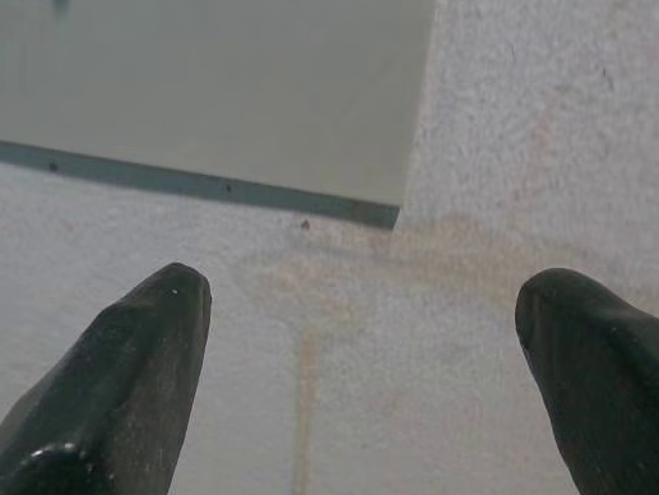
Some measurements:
Input: Could you tell me how far apart pixel 171,209 and pixel 221,280 really are?
Output: It comes to 36 mm.
Input: Depth of pixel 171,209 from the viewer?
Output: Close to 212 mm.
Input: Tell me how far into the scene pixel 221,280 sits, measured from the camera.
Output: Around 220 mm.
Input: Give me the depth of pixel 193,251.
Output: It's 218 mm away.
Input: Pixel 96,125 or pixel 153,421, which one's closer?
Output: Pixel 153,421.
Input: Could you work out the distance between pixel 385,280 and pixel 320,156?
Output: Somewhere around 54 mm.
Input: What depth does the camera see pixel 385,280 at?
Output: Close to 200 mm.
